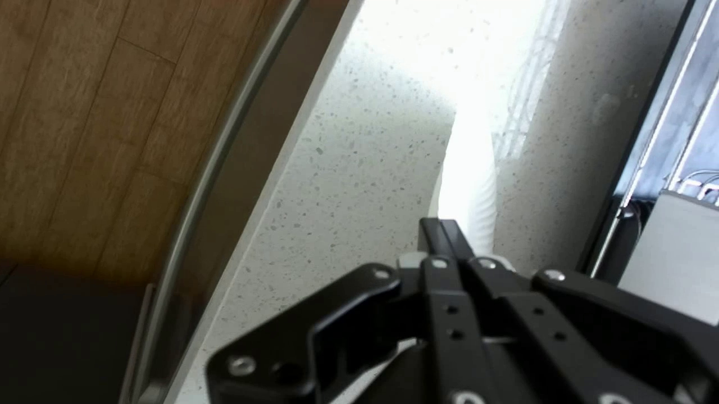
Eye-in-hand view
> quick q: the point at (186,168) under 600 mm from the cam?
no
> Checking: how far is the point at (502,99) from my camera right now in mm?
around 322 mm
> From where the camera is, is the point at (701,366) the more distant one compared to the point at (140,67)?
no
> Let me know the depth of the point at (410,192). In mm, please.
around 322 mm
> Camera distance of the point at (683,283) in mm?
around 268 mm
